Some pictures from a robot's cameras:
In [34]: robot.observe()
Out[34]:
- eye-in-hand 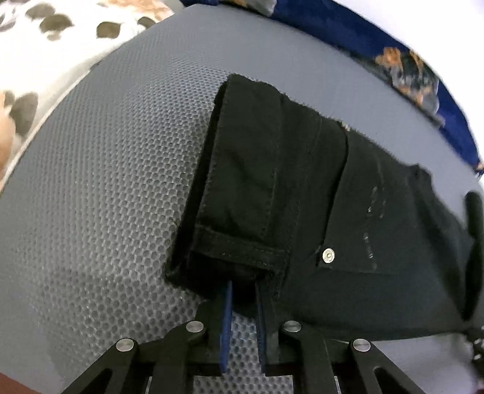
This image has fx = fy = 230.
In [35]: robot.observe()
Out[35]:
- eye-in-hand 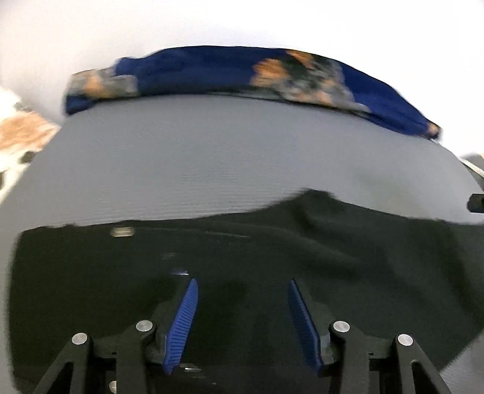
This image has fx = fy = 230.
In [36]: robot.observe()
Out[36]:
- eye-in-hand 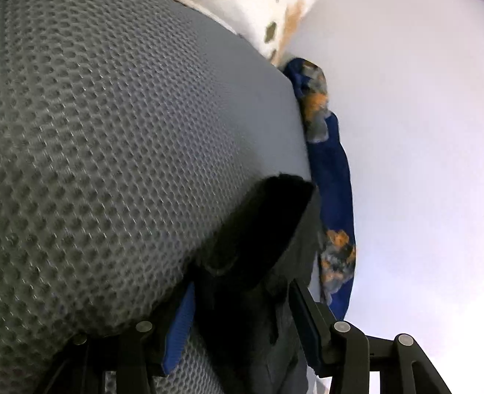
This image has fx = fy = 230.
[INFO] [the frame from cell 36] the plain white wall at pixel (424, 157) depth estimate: 526 mm
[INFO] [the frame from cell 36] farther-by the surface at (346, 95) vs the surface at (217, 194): 407 mm
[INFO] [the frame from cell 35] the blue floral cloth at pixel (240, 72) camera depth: 411 mm
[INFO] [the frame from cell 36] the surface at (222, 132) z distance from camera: 180 mm
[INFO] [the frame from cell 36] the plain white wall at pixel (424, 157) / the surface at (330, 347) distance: 727 mm
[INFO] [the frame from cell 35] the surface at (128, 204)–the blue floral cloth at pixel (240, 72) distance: 339 mm
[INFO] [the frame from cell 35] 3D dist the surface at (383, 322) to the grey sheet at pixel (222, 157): 266 mm
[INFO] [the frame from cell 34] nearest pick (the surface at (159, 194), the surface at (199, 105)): the surface at (159, 194)
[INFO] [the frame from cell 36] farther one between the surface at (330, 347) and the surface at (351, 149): the surface at (351, 149)
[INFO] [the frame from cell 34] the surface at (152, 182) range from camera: 178 mm
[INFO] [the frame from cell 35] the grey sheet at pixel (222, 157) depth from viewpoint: 300 mm
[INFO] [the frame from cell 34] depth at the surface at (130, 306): 133 mm
